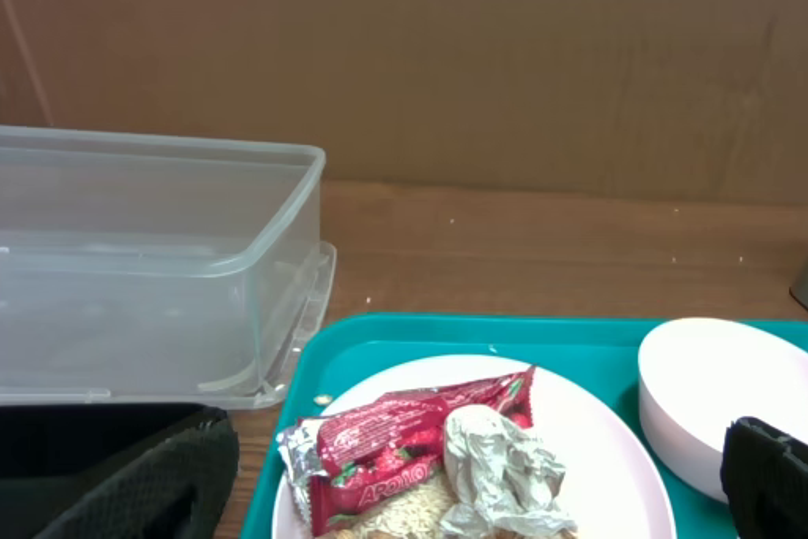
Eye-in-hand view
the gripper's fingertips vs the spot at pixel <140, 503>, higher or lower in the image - Higher.
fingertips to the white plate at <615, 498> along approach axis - 11.1 cm.
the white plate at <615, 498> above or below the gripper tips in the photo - Below.
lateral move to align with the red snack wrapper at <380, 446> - Left 4.6 cm.
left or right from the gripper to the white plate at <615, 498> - Right.
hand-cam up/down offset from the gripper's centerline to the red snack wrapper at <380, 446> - Down 10.8 cm.
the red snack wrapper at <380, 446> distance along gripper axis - 10.1 cm.
